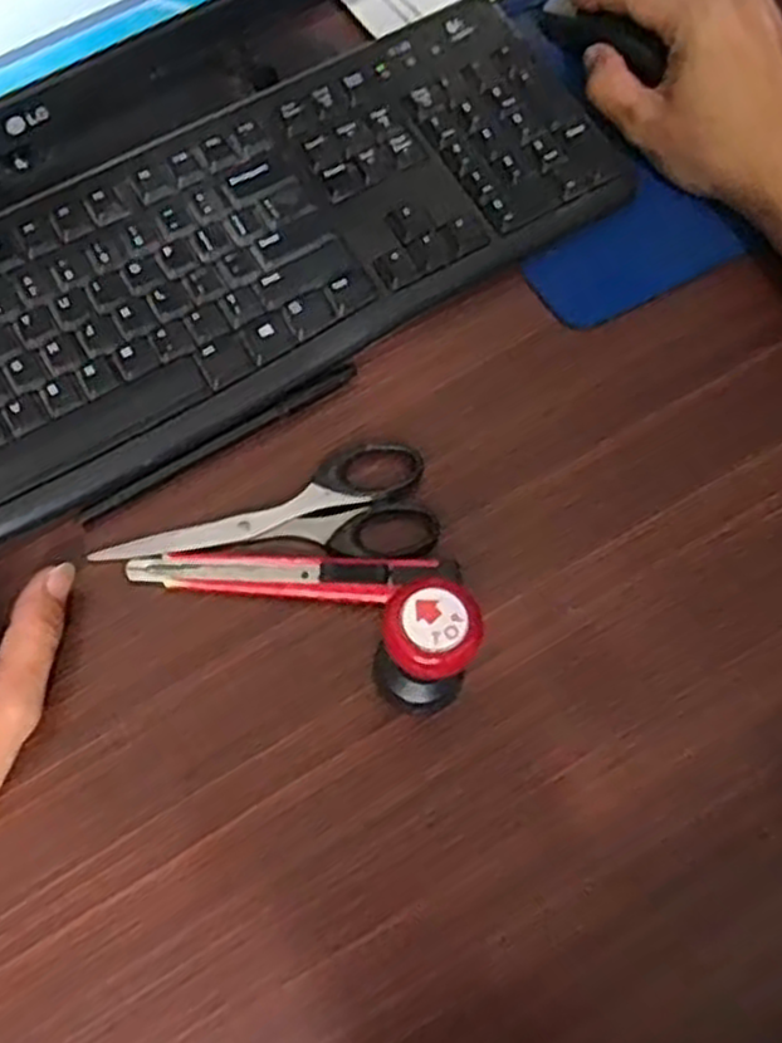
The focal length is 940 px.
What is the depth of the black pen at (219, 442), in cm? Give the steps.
Opposite edges: (77, 520), (356, 368)
True size parallel to the image plane ≈ 15.0 cm
Size in pixels = sqrt((356 - 77)^2 + (520 - 368)^2) = 318 px
Depth = focal length * true size / size in pixels = 940 * 15.0 / 318 = 44.3 cm
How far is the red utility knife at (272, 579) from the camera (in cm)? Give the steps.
Opposite edges: (125, 573), (458, 581)
True size parallel to the image plane ≈ 14.7 cm
Size in pixels = sqrt((458 - 125)^2 + (581 - 573)^2) = 333 px
Depth = focal length * true size / size in pixels = 940 * 14.7 / 333 = 41.5 cm
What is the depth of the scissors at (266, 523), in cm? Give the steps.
Opposite edges: (111, 561), (400, 443)
True size parallel to the image plane ≈ 14.3 cm
Size in pixels = sqrt((400 - 111)^2 + (561 - 443)^2) = 312 px
Depth = focal length * true size / size in pixels = 940 * 14.3 / 312 = 43.1 cm
